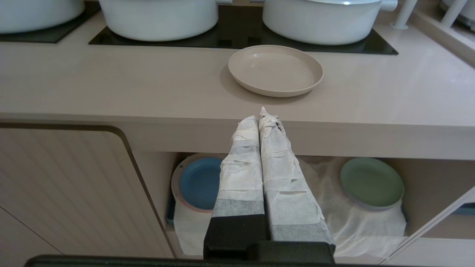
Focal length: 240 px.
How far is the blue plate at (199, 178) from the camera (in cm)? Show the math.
Physical span: about 16.8 cm
Edge pixels: (196, 207), (202, 158)
Apparent span = sqrt((202 - 196)^2 + (207 - 158)^2) = 49 px
Distance = focal length * physical span / apparent span = 240 * 16.8 / 49 = 82.3 cm
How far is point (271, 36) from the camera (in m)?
0.652
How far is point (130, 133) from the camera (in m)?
0.436
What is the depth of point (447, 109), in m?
0.448
